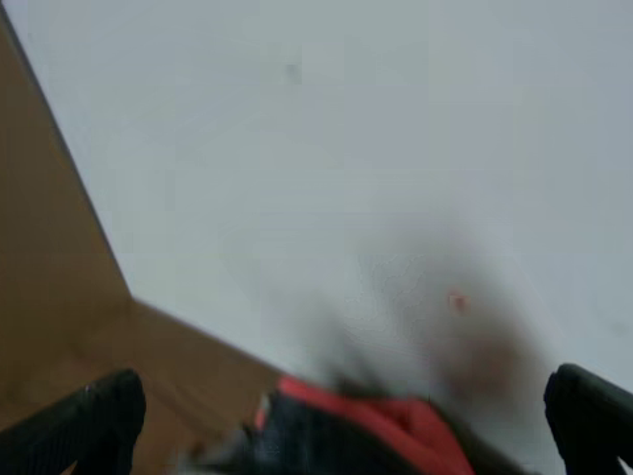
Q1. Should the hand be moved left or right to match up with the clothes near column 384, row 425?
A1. Right.

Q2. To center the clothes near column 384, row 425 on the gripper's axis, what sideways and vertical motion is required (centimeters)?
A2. 2.5 centimeters to the right, 16.2 centimeters down.

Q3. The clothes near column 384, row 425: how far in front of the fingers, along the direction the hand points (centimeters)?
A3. About 12.7 centimeters.

